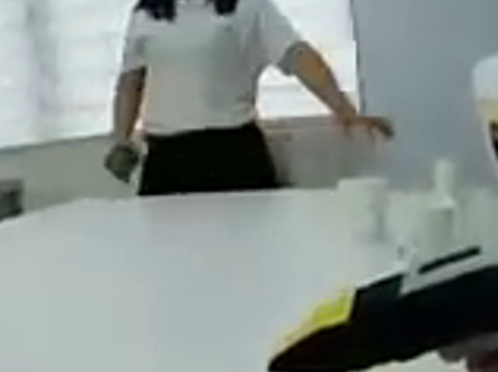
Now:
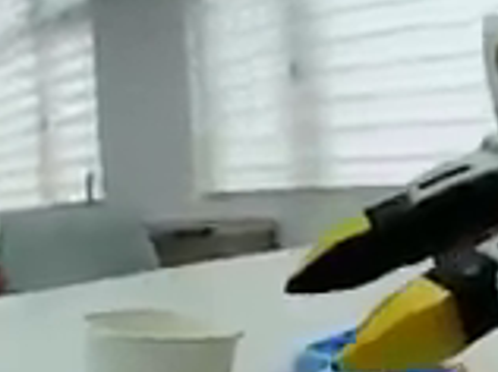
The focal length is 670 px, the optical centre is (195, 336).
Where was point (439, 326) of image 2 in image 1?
moved
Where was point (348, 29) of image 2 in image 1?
out of view
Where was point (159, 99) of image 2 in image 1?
out of view
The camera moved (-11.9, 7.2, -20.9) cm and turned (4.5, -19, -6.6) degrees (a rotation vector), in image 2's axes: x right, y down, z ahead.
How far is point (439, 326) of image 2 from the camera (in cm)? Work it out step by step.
Same point in image 1: it moved, so can't triangulate
Depth ~ 23.1 cm
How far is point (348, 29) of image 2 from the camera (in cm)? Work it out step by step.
Same point in image 1: out of view, so can't triangulate
Depth ~ 241.4 cm
